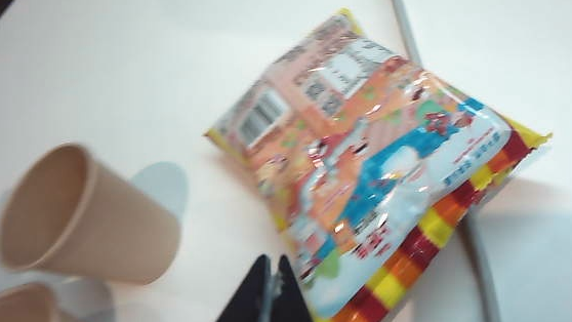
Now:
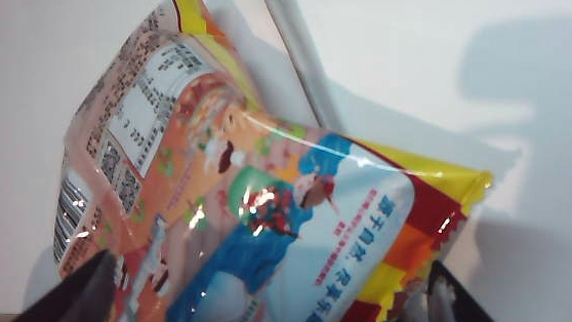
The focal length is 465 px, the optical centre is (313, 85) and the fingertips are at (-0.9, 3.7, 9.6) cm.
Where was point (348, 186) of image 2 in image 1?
[479, 122]
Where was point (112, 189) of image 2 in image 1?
[315, 104]
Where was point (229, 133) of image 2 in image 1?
[423, 82]
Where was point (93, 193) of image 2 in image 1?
[291, 106]
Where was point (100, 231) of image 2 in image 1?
[293, 128]
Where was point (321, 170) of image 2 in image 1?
[467, 112]
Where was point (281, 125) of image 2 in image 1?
[449, 87]
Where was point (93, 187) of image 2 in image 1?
[293, 102]
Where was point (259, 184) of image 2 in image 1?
[434, 109]
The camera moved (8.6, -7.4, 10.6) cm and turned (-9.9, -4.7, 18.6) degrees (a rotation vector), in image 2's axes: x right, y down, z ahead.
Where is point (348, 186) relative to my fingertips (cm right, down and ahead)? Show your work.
In image 1: (479, 122)
Lens distortion: small
Corrected for the turn = (479, 122) rotated by (9.9, 4.7, -18.6) degrees = (515, -21)
Shift in y = -21 - 186 = -207 px
Pixels from centre = -21 - 85 = -106 px
Depth = (focal length * move down - pixels from centre * move ahead) / shift = (465 * (-7.4) - (-106) * 10.6) / (-207) = (-3441 - (-1123.6)) / (-207) = -2317.4 / (-207) = 11.2 cm
Right of the camera = (x - centre x) * depth / focal length = (348 - 313) * 11.2 / 465 = 0.8 cm
Down from the camera = (y - centre y) * depth / focal length = (186 - 85) * 11.2 / 465 = 2.4 cm
Offset = (right, down, depth) - fingertips = (0.8, 2.4, 11.2) - (-0.9, 3.7, 9.6) = (1.7, -1.3, 1.6) cm
Is that point where the fingertips would close? no
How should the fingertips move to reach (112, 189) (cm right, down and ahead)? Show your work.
In image 1: (315, 104)
Lens distortion: small
Corrected for the turn = (315, 104) rotated by (9.9, 4.7, -18.6) degrees = (346, 17)
Shift in x = 346 - 112 = 234 px
Pixels from centre = 346 - 313 = 33 px
Depth = (focal length * move right - pixels from centre * move ahead) / shift = (465 * 8.6 - 33 * 10.6) / 234 = (3999 - 349.8) / 234 = 3649.2 / 234 = 15.6 cm
Right of the camera = (x - centre x) * depth / focal length = (112 - 313) * 15.6 / 465 = -6.7 cm
Down from the camera = (y - centre y) * depth / focal length = (189 - 85) * 15.6 / 465 = 3.5 cm
Offset = (right, down, depth) - fingertips = (-6.7, 3.5, 15.6) - (-0.9, 3.7, 9.6) = (-5.8, -0.2, 6.0) cm
Is that point where the fingertips would close? no
